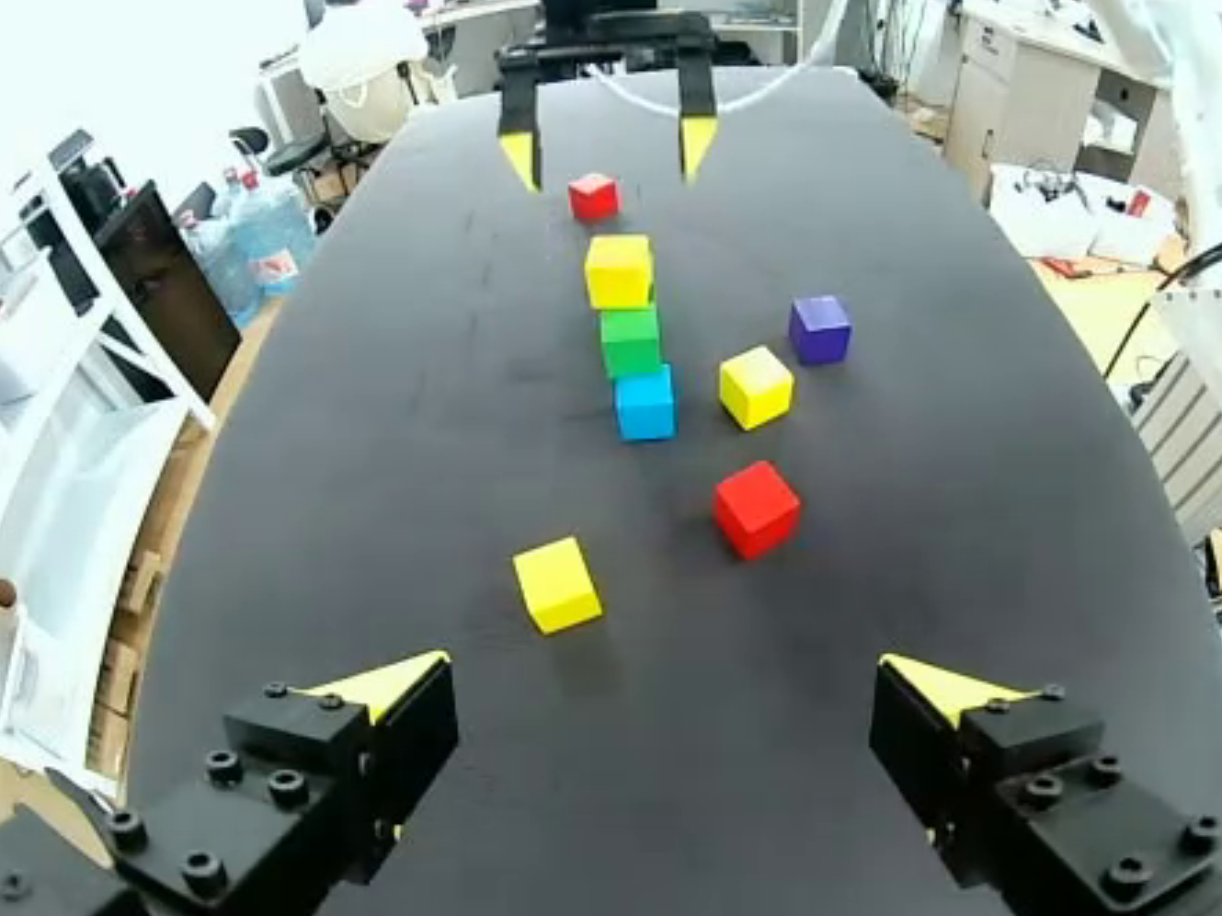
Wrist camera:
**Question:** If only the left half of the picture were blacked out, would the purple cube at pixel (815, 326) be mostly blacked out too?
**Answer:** no

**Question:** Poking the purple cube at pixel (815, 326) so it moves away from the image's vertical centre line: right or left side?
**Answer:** left

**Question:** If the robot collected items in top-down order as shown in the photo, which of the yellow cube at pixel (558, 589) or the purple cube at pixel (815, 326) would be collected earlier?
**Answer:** the purple cube

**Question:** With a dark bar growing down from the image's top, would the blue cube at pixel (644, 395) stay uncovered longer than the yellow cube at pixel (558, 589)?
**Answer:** no

